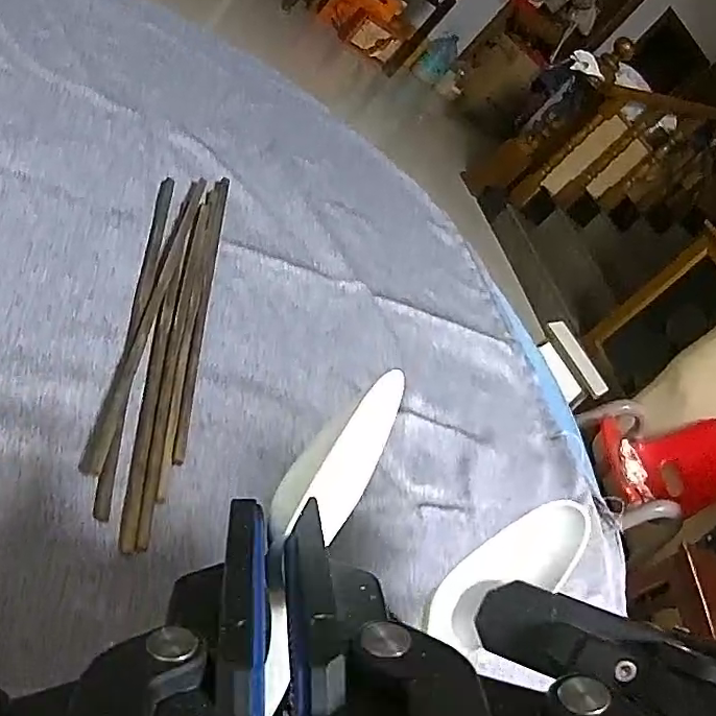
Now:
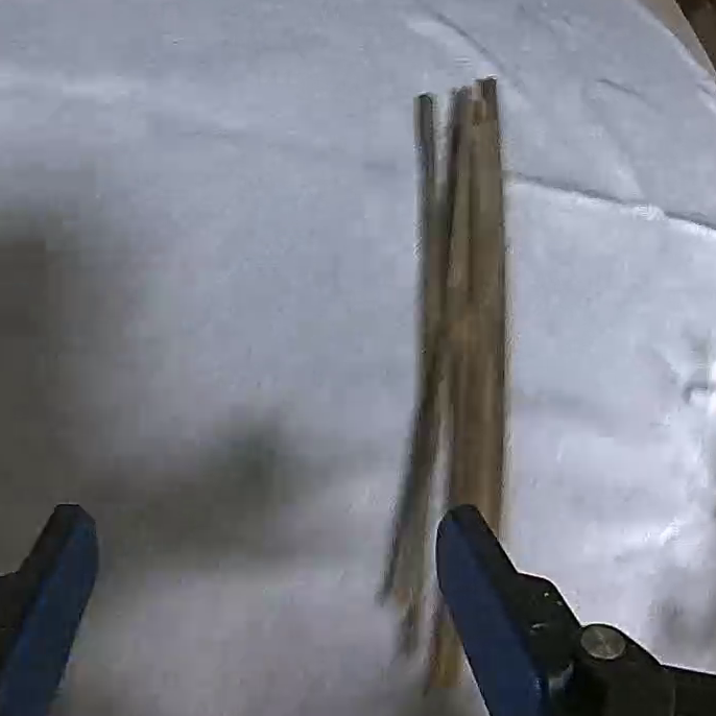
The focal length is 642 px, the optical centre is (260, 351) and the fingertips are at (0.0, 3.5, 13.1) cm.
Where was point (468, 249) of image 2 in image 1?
[180, 273]
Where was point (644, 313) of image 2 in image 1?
[339, 350]
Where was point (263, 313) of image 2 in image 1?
[16, 275]
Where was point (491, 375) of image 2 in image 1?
[185, 349]
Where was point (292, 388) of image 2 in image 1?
[28, 321]
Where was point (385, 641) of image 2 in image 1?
[82, 499]
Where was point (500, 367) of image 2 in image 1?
[194, 348]
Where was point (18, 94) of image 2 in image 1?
out of view
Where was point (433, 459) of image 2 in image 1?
[130, 389]
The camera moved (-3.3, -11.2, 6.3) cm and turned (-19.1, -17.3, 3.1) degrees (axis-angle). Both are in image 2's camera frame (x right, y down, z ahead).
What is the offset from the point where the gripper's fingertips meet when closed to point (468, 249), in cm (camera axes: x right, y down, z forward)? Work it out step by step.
In image 1: (180, 273)
Lens distortion: small
Without the rotation = (180, 273) rotated by (19.1, 17.3, -3.1) degrees = (368, 34)
Disparity in y = 34 - 249 = -215 px
Pixels from centre = 34 - 351 = -317 px
Depth = (focal length * move down - pixels from centre * move ahead) / disparity = (642 * (-11.2) - (-317) * 6.3) / (-215) = (-7190.4 - (-1997.1)) / (-215) = -5193.3 / (-215) = 24.2 cm
Right of the camera ≈ 8.2 cm
Down from the camera ≈ -4.0 cm
Offset = (right, down, depth) - fingertips = (8.2, -4.0, 24.2) - (0.0, 3.5, 13.1) = (8.2, -7.5, 11.1) cm
Is that point where the fingertips would close? no
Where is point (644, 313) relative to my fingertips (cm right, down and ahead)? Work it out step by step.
In image 1: (339, 350)
Lens distortion: significant, but it mostly cancels in the depth
Without the rotation = (339, 350) rotated by (19.1, 17.3, -3.1) degrees = (558, 104)
Disparity in y = 104 - 313 = -209 px
Pixels from centre = 104 - 351 = -247 px
Depth = (focal length * move down - pixels from centre * move ahead) / disparity = (642 * (-11.2) - (-247) * 6.3) / (-209) = (-7190.4 - (-1556.1)) / (-209) = -5634.3 / (-209) = 27.0 cm
Right of the camera ≈ 18.6 cm
Down from the camera ≈ -1.8 cm
Offset = (right, down, depth) - fingertips = (18.6, -1.8, 27.0) - (0.0, 3.5, 13.1) = (18.6, -5.3, 13.9) cm
Is that point where the fingertips would close? no
